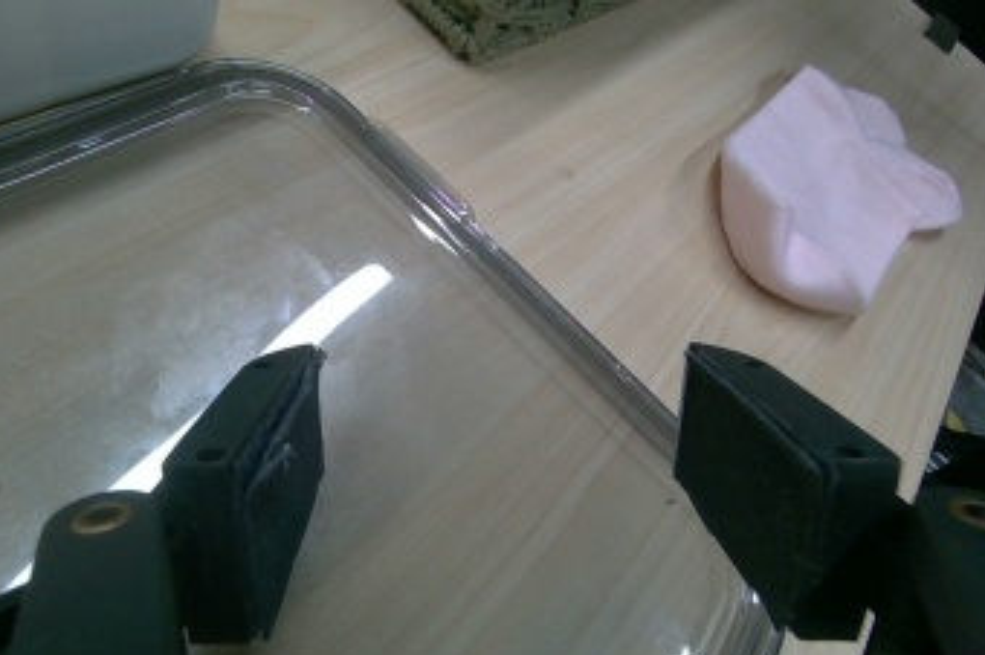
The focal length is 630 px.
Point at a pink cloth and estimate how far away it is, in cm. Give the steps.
Position in the image: (830, 192)
Opposite edges: (752, 121), (889, 263)
Apparent size = sqrt((889 - 752)^2 + (263 - 121)^2) = 197 px
Physical size: about 7.6 cm
Depth = focal length * physical size / apparent size = 630 * 7.6 / 197 = 24.3 cm
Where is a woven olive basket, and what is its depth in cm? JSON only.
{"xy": [485, 27], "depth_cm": 19.7}
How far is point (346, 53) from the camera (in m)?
0.19
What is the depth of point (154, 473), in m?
0.12
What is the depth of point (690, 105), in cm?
25.2
